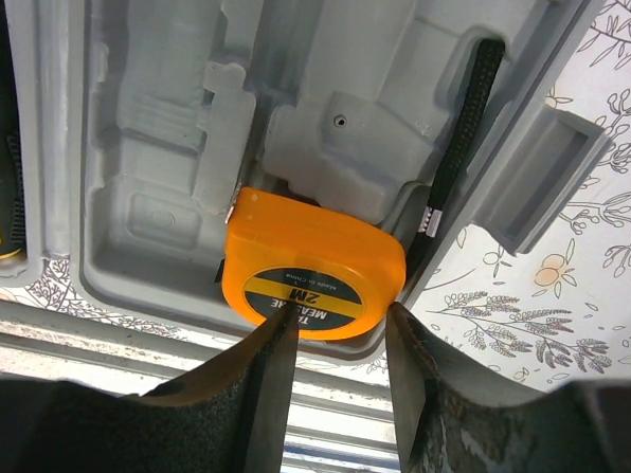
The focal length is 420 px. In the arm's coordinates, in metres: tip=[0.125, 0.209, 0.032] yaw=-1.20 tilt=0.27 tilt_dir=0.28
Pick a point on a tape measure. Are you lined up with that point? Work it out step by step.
Tape measure: pixel (311, 256)
Where the gripper would land: (340, 310)
Gap right in the image ~ -0.008 m
Gap up in the image ~ 0.029 m
Image right, in the arm's axes = (cos(yaw), sin(yaw)) = (cos(-1.20), sin(-1.20)) = (0.362, -0.932)
Image up, in the arm's axes = (-sin(yaw), cos(yaw)) = (0.932, 0.362)
Move = gap right * image right + gap up * image up = -0.008 * (0.362, -0.932) + 0.029 * (0.932, 0.362) = (0.024, 0.018) m
Target = tip + move = (0.125, 0.209) + (0.024, 0.018) = (0.149, 0.227) m
Length of the move = sqrt(0.024**2 + 0.018**2) = 0.030 m
Lined up (within 0.02 m)? 0.030 >= 0.02, so no
